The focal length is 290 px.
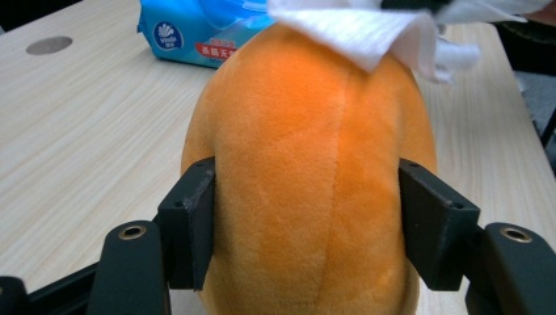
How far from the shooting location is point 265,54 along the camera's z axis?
0.277 ft

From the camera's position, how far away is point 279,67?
8.1 centimetres

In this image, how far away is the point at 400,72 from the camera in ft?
0.32

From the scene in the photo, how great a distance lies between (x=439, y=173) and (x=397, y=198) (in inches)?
5.82

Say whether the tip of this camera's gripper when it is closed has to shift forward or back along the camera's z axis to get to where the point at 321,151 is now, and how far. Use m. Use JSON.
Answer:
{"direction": "back", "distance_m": 0.042}

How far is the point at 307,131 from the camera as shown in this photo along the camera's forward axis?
0.07 metres

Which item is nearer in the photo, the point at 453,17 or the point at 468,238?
the point at 468,238

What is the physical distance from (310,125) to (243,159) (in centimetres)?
2.0

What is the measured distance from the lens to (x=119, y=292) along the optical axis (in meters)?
0.05

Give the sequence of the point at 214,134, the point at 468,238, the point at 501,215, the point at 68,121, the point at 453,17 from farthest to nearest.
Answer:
1. the point at 68,121
2. the point at 501,215
3. the point at 453,17
4. the point at 214,134
5. the point at 468,238

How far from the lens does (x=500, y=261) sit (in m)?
0.06

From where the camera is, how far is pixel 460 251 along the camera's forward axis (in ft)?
0.22

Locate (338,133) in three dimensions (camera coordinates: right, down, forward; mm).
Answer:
(16, -6, 74)

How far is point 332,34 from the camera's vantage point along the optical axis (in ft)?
0.27

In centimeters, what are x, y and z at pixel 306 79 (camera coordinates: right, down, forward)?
(0.8, -2.2, 7.9)

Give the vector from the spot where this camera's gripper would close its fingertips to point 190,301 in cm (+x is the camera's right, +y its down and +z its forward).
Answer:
(-5.3, 6.4, 2.7)

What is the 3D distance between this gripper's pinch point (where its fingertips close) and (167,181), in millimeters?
123

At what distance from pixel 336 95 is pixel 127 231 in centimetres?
6.1

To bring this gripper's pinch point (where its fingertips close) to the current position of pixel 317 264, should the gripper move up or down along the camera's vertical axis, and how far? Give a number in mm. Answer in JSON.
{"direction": "down", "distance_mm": 18}

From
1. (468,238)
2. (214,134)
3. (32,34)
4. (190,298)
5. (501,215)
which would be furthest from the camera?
(32,34)

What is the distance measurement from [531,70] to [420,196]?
1.60 meters

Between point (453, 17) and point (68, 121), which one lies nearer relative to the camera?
point (453, 17)

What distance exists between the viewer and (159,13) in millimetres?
271

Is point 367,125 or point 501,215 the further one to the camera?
point 501,215

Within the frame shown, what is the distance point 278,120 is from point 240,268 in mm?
39

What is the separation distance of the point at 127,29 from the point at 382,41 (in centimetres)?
38.7

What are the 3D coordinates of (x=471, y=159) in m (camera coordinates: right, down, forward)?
(0.145, 0.001, 0.212)
